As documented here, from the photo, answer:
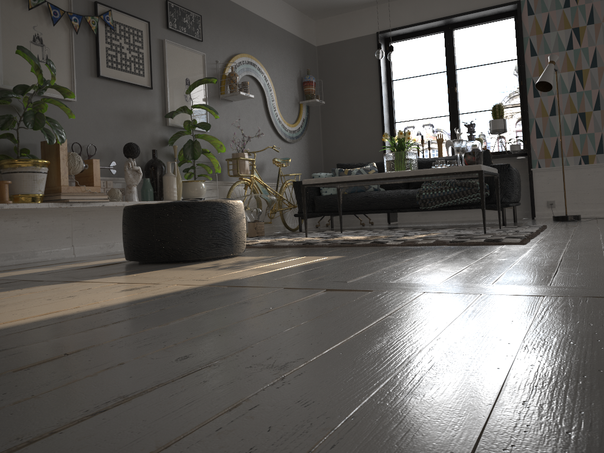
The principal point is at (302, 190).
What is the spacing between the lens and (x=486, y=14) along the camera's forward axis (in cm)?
657

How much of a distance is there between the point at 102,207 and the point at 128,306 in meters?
2.77

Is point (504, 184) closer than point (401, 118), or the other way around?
point (504, 184)

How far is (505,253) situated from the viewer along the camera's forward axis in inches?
97.5

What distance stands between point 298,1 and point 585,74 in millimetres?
3594

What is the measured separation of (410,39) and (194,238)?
5.31m

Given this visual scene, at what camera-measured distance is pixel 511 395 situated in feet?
2.25

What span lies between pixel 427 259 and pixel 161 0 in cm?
371

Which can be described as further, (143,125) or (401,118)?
(401,118)

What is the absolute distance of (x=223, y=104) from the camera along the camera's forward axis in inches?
219

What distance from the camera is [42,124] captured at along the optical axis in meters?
3.18

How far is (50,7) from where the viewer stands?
3.75 metres

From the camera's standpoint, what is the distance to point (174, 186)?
440 cm

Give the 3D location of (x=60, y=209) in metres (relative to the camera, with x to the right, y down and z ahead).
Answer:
(-1.75, 0.13, 3.78)

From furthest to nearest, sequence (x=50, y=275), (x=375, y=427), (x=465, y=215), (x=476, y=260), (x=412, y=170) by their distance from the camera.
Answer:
(x=465, y=215), (x=412, y=170), (x=50, y=275), (x=476, y=260), (x=375, y=427)

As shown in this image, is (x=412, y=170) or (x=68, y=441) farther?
(x=412, y=170)

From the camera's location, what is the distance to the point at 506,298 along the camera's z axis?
4.44 ft

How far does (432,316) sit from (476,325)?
132 mm

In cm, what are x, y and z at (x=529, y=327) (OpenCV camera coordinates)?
(45, 27, 104)

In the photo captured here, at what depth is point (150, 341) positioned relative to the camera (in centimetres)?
109

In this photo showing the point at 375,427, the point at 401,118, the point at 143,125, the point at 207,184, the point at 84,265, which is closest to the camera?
the point at 375,427

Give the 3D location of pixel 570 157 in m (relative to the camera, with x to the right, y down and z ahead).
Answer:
(3.09, -0.39, 6.01)

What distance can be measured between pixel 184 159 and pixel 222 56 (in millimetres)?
1366
